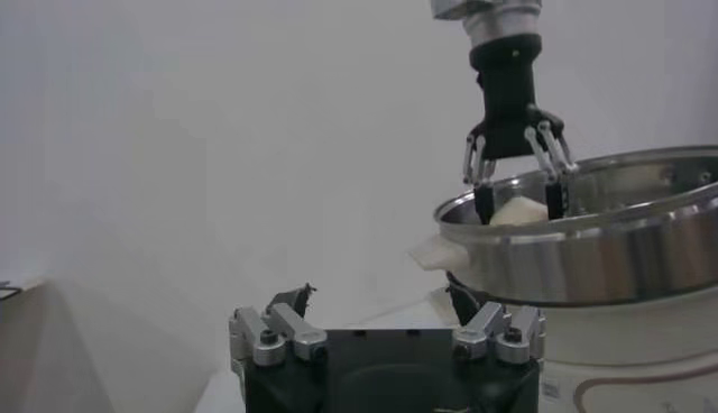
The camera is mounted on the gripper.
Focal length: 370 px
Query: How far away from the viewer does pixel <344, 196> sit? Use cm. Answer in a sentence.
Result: I'd say 67 cm.
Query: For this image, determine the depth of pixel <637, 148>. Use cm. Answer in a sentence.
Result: It's roughly 79 cm from the lens.
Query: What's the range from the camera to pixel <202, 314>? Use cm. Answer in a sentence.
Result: I'd say 65 cm.
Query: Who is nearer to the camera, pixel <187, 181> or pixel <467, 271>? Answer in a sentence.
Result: The nearer one is pixel <467, 271>.
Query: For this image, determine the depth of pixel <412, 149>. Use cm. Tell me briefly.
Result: 69 cm or so.
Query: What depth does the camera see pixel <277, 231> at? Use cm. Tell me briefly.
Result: 66 cm or so.
